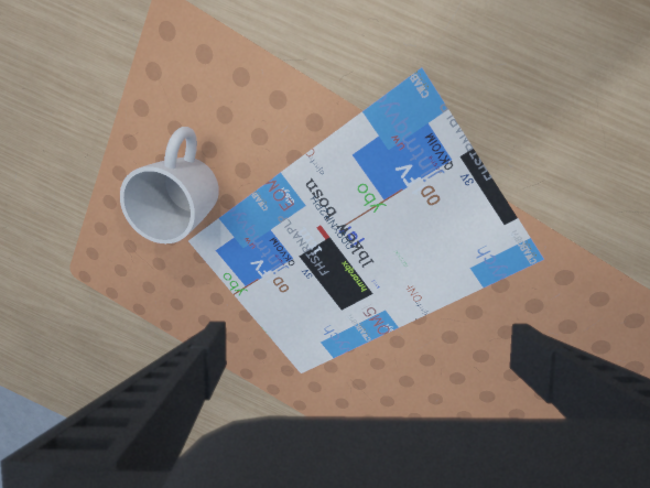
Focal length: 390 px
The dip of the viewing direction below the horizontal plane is 63 deg.
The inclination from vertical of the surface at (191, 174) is 4 deg.
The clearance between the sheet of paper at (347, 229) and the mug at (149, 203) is 1.2 centimetres.
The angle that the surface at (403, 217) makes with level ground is 0 deg.
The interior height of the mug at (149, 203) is 6.2 centimetres.
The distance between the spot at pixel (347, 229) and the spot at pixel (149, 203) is 20.1 centimetres.
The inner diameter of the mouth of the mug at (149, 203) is 6.6 centimetres.
